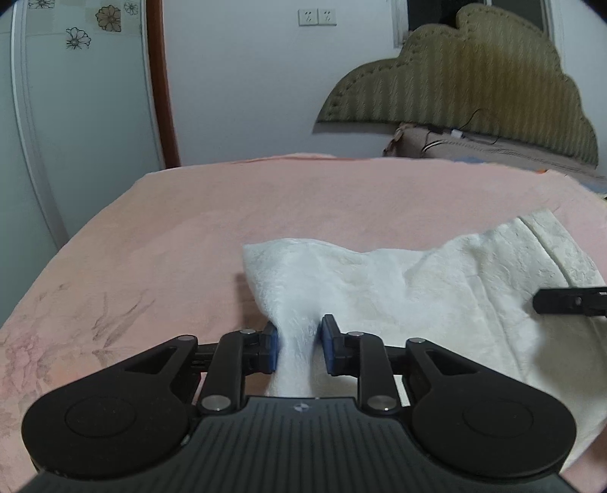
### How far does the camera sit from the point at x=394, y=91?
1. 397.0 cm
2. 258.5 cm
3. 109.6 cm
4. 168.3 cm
3. 109.6 cm

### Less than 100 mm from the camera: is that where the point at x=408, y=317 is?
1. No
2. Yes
1. No

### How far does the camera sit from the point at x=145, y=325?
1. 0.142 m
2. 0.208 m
2. 0.208 m

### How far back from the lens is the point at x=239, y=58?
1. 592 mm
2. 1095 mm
2. 1095 mm

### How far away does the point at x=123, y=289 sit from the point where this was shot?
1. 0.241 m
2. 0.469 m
1. 0.241 m

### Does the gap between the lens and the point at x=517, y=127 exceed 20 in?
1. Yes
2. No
1. Yes

